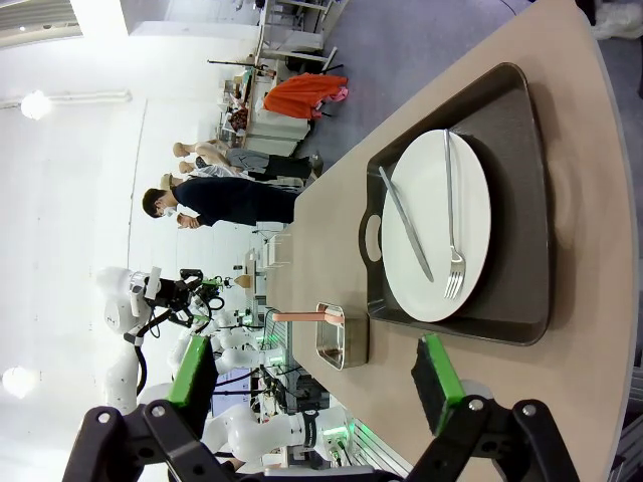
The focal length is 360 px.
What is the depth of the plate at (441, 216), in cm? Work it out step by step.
Actual size ~ 25.5 cm
Opposite edges: (430, 322), (441, 130)
Apparent size = sqrt((441 - 430)**2 + (322 - 130)**2) = 192 px
Depth = focal length * actual size / apparent size = 360 * 25.5 / 192 = 47.8 cm
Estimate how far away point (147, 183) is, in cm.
418.7
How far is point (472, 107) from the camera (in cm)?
40.5
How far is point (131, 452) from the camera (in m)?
0.085
